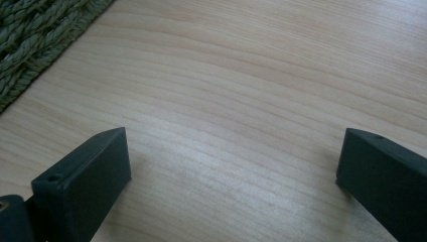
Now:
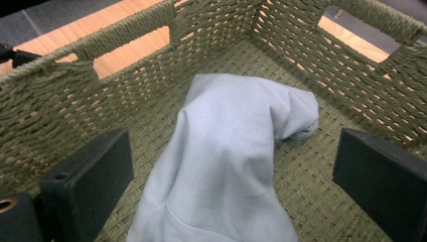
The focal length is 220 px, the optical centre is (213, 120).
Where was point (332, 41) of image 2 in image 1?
out of view
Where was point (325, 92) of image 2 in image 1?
out of view
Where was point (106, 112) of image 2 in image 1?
out of view
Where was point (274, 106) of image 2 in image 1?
out of view
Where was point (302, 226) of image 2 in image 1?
out of view
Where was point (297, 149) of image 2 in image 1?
out of view
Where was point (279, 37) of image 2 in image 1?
out of view
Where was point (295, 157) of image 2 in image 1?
out of view
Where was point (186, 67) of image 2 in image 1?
out of view
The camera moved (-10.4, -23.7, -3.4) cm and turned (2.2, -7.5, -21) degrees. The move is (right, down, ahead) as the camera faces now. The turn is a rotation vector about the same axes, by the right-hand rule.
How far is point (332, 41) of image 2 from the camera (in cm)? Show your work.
Match in image 1: out of view, so can't triangulate
Estimated depth ~ 24.6 cm
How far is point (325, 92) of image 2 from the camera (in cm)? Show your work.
Match in image 1: out of view, so can't triangulate
Estimated depth ~ 28.9 cm
